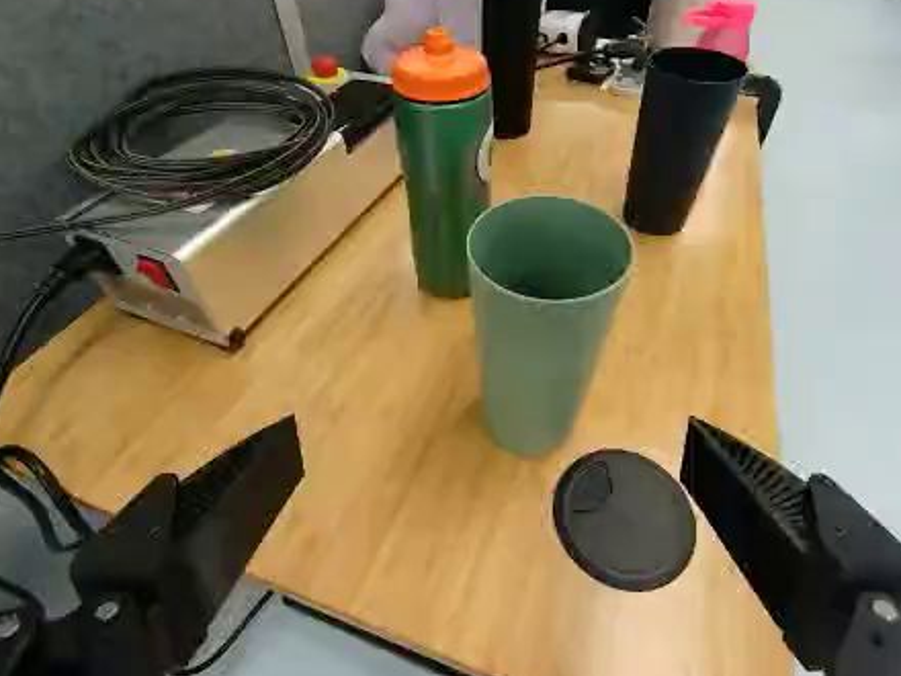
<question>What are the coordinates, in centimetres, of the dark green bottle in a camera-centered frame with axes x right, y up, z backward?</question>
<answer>(-3.5, 9.1, -37.9)</answer>
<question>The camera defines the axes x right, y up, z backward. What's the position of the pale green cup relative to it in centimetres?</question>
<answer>(2.5, -1.3, -24.8)</answer>
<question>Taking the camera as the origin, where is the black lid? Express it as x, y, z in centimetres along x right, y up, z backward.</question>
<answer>(8.4, -13.3, -31.7)</answer>
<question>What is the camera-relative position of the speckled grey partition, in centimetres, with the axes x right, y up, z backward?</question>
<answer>(-36.7, 22.6, -37.3)</answer>
